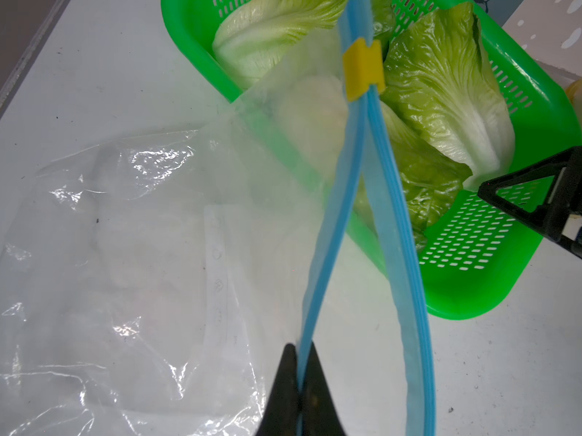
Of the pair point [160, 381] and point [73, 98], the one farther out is point [73, 98].
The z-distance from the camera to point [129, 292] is 242 millimeters.
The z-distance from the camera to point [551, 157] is 187 millimeters.
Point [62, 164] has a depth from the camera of 257 millimeters.
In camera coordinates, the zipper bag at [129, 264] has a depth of 247 millimeters.
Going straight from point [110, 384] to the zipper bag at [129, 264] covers 100 millimeters.
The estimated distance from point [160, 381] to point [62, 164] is 227 millimeters.
